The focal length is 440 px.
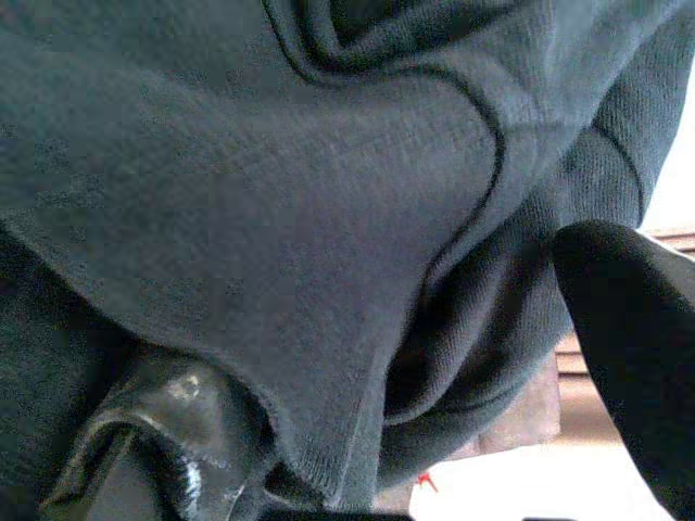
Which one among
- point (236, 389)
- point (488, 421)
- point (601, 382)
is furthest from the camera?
point (488, 421)

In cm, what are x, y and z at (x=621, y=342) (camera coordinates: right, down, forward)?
(4.8, 1.5, 7.6)

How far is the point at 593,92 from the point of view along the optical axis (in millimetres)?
84

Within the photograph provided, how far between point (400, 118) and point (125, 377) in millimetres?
49

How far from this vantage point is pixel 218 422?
54mm

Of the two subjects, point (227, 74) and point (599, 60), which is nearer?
point (227, 74)

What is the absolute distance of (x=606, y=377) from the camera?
79 millimetres

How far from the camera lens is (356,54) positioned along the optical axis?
6.9 cm

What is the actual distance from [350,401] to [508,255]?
48mm

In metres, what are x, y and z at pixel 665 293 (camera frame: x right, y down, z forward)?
(0.050, 0.006, 0.069)

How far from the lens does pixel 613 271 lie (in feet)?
0.26

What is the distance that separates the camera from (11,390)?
5.7 cm

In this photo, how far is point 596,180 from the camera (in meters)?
0.10

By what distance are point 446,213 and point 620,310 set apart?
0.121 feet

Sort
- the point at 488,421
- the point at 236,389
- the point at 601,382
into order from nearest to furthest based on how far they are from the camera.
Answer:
the point at 236,389, the point at 601,382, the point at 488,421

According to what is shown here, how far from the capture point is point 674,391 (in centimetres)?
6.5

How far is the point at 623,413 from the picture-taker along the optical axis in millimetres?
74

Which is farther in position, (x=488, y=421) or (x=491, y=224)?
(x=488, y=421)

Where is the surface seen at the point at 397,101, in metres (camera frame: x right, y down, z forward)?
(0.007, -0.021, 0.061)

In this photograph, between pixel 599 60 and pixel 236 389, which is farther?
pixel 599 60

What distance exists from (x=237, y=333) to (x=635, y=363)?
65 mm

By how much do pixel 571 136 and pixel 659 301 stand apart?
3.4 cm

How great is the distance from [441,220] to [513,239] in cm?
2.7
